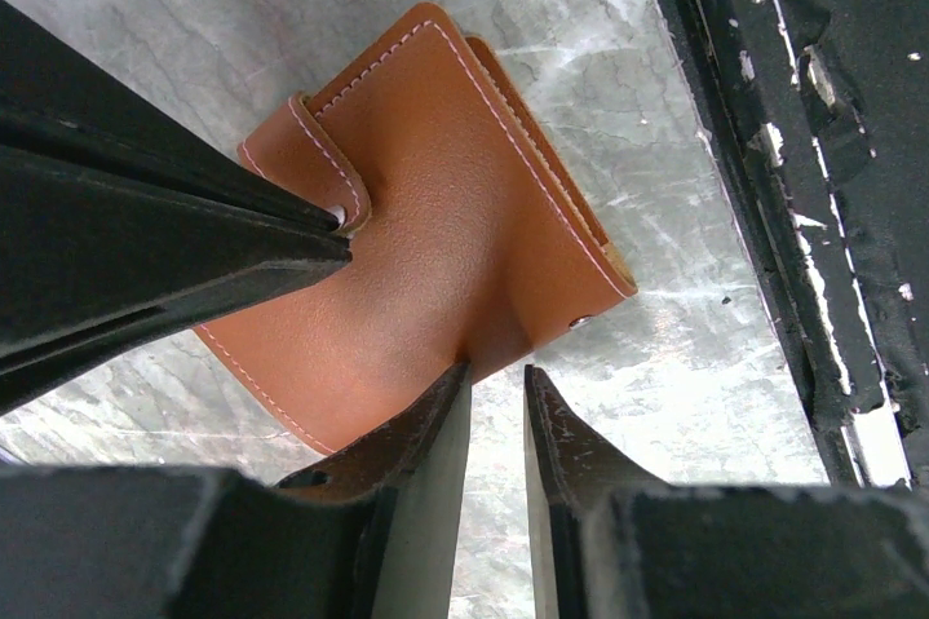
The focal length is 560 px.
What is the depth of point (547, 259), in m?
0.129
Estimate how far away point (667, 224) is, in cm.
13.7
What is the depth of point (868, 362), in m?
0.144
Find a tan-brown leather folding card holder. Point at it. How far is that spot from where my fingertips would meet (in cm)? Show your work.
Where the fingertips would meet: pixel (496, 378), depth: about 14.9 cm
Tan-brown leather folding card holder: pixel (412, 147), depth: about 12.2 cm
Ahead = object depth - fingertip depth = 12.2 - 14.9 = -2.7 cm
Right of the fingertips: about -1.7 cm
Down from the fingertips: about -5.3 cm
Total distance = sqrt(ahead^2 + right^2 + down^2) = sqrt((-2.7)^2 + (-1.7)^2 + (-5.3)^2) = 6.2 cm
